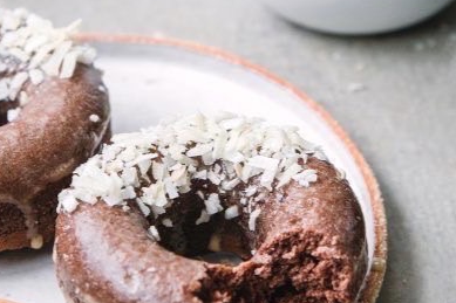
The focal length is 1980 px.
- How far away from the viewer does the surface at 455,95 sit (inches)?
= 23.5
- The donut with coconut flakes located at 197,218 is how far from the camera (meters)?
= 0.520
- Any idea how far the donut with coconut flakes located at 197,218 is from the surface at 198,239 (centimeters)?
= 0.8
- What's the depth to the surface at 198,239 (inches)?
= 20.7
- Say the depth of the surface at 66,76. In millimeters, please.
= 539
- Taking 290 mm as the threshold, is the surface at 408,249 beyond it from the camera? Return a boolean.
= True
